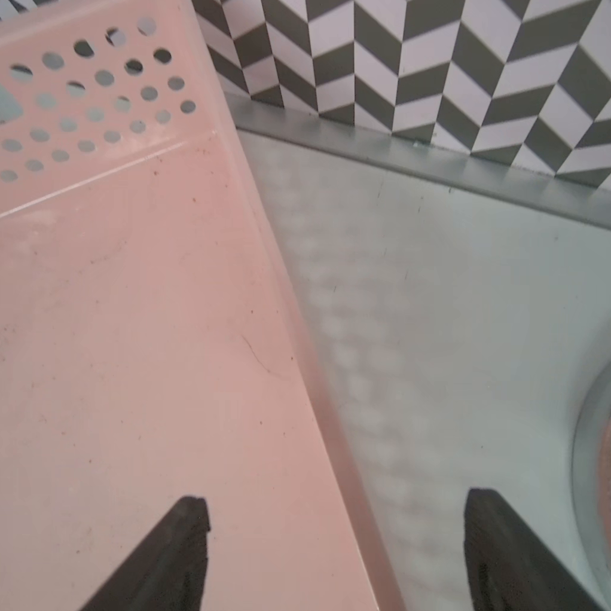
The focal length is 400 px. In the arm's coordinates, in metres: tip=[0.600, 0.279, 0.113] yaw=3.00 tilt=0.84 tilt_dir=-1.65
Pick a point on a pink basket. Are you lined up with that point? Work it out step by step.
Pink basket: pixel (3, 322)
Spot straight below the gripper: (330, 479)
Error right in the image ≈ -0.175 m
Error up in the image ≈ 0.069 m
Image right, in the arm's axes = (cos(yaw), sin(yaw)) = (cos(3.00), sin(3.00)) = (-0.990, 0.141)
Image up, in the arm's axes = (-sin(yaw), cos(yaw)) = (-0.141, -0.990)
Move = error right × image right + error up × image up = -0.175 × (-0.990, 0.141) + 0.069 × (-0.141, -0.990) = (0.164, -0.093) m
New position = tip + move = (0.600, 0.279) + (0.164, -0.093) = (0.764, 0.186) m
Distance to move = √(0.164² + (-0.093)²) = 0.189 m
Lined up (within 0.02 m)? 0.189 ≥ 0.02, so no
